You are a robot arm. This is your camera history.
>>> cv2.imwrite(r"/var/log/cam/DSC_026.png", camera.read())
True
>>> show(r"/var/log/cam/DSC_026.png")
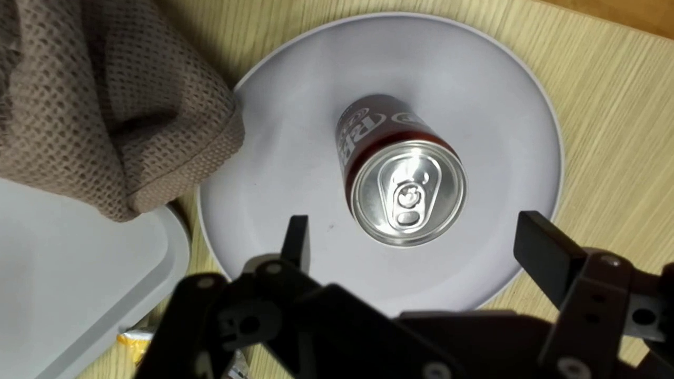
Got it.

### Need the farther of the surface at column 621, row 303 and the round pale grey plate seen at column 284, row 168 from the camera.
the round pale grey plate seen at column 284, row 168

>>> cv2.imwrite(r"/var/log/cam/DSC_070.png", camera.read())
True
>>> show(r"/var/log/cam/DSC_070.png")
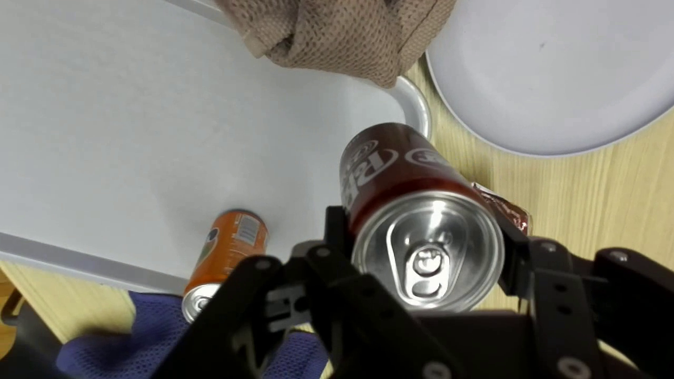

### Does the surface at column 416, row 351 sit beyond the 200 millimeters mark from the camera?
no

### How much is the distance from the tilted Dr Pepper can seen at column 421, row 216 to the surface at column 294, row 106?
222 millimeters

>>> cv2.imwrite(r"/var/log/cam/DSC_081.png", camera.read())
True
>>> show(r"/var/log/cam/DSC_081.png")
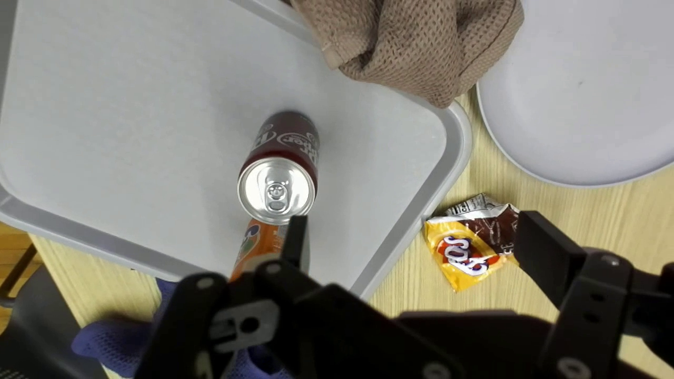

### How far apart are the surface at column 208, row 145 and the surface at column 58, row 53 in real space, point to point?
139 millimeters

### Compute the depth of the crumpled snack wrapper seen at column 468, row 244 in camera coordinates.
392 millimeters

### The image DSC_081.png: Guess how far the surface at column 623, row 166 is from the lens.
383 millimeters

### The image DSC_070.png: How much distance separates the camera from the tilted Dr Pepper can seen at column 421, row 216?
137 millimeters

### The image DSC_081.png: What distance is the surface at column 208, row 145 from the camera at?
360 millimeters

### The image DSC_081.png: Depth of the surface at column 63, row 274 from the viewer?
425 millimeters

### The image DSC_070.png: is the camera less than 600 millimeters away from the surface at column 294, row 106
yes

